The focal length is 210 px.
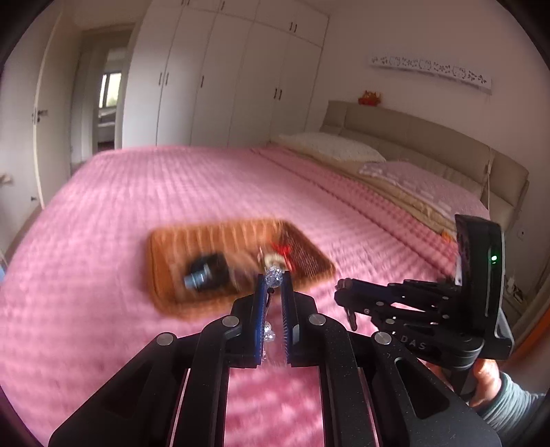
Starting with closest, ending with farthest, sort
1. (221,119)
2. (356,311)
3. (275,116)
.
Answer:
(356,311)
(221,119)
(275,116)

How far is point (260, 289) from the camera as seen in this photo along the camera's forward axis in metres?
0.105

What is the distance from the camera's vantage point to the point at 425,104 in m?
1.135

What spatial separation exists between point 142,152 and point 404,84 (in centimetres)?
202.1

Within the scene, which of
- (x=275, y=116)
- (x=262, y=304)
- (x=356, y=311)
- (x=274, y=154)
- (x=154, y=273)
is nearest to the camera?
(x=262, y=304)

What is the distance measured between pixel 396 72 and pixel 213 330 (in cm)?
212.5

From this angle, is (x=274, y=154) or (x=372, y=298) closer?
(x=372, y=298)

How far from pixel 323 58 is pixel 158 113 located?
1971 millimetres

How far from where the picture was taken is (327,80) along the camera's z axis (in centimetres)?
195.9

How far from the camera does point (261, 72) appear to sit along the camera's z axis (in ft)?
5.880

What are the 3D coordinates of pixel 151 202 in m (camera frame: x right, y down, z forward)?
(-0.343, -0.069, 0.514)

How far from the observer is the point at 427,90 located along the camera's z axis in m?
1.073

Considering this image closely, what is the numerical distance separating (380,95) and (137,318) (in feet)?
7.024

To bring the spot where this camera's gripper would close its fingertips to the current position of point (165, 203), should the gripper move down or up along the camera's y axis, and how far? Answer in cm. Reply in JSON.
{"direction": "up", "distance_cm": 10.1}

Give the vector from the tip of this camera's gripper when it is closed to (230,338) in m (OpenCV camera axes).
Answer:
(-0.017, 0.009, -0.057)

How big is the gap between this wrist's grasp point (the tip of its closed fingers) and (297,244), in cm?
28.9

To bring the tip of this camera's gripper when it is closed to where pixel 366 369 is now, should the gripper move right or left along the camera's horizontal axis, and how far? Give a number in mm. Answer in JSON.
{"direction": "right", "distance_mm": 33}

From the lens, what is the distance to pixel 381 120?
138.0cm

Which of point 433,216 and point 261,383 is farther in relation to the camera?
point 433,216

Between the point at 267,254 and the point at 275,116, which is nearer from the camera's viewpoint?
the point at 267,254

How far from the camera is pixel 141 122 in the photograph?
1.488 meters

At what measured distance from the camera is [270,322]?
0.286 m

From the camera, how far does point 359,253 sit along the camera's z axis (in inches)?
20.45

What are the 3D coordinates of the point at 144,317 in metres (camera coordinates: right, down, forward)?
(-0.184, 0.127, 0.237)

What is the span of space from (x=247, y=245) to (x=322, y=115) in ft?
7.355

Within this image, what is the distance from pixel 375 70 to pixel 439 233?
1.704 meters

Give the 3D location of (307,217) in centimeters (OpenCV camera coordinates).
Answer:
(10.1, -3.1, 64.2)
